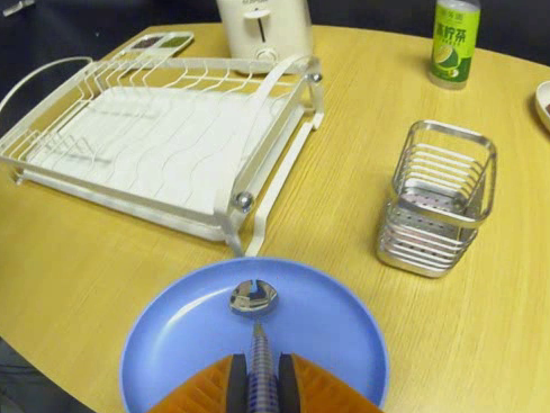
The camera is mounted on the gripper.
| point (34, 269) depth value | 34.2 centimetres |
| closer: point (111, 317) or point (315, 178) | point (111, 317) |
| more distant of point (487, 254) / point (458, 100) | point (458, 100) |
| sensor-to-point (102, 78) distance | 58.5 centimetres |
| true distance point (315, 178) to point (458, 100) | 25.4 centimetres |
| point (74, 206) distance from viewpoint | 39.8 centimetres |
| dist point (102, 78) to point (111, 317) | 51.2 centimetres |
